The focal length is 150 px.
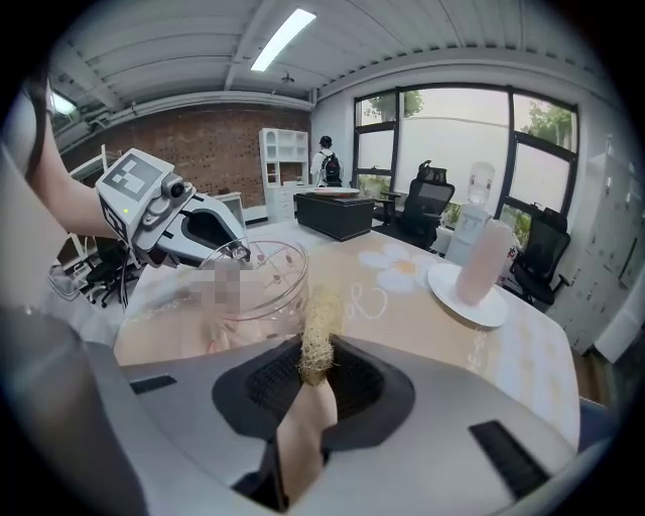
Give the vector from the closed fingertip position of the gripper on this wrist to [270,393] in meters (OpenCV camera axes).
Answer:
(-0.016, 0.011, -0.048)

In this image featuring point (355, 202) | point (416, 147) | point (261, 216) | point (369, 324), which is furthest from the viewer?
point (261, 216)

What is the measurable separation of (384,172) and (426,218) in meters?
1.81

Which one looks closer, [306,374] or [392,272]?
[306,374]

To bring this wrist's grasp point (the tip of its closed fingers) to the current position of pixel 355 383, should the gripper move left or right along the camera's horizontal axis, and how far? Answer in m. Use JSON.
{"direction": "right", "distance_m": 0.026}

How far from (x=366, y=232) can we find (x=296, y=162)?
334.2 centimetres

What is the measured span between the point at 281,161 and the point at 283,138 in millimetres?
469

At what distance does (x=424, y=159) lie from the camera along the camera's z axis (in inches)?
67.77

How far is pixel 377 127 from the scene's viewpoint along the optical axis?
2026 millimetres

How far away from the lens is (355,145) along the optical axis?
2492 millimetres

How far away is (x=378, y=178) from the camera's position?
8.188ft

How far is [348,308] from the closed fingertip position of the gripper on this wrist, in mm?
92

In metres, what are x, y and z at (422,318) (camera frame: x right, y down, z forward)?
(0.133, 0.074, 0.165)

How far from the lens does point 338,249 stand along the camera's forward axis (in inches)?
12.93

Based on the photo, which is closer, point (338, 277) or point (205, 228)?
point (205, 228)

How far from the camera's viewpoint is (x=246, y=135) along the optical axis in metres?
2.23

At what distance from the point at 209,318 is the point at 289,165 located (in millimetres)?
3475

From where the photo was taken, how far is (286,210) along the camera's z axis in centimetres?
293.1

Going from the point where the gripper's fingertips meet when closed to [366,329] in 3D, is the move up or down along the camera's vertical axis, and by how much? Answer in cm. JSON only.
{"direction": "down", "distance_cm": 2.4}

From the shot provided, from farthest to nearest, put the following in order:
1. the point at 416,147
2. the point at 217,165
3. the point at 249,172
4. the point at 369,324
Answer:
the point at 249,172
the point at 217,165
the point at 416,147
the point at 369,324

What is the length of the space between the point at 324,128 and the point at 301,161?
0.86 meters

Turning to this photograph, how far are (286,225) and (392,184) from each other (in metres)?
2.55

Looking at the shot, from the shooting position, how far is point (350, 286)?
0.22 metres

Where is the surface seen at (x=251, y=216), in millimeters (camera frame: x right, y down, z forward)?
(-1434, -964, 3017)

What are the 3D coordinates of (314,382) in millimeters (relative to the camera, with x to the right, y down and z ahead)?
(-3, 81, 86)

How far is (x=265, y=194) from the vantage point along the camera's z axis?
293.5 centimetres
